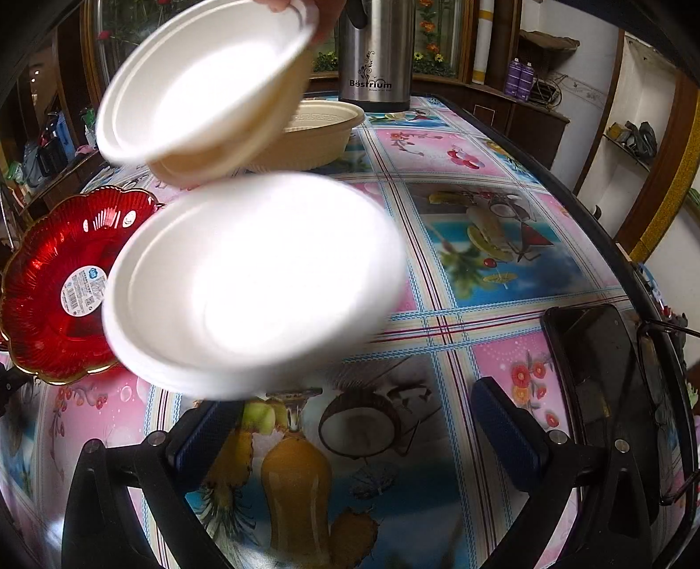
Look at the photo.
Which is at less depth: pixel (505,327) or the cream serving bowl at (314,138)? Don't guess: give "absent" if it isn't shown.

pixel (505,327)

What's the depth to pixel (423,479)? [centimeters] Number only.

8.5

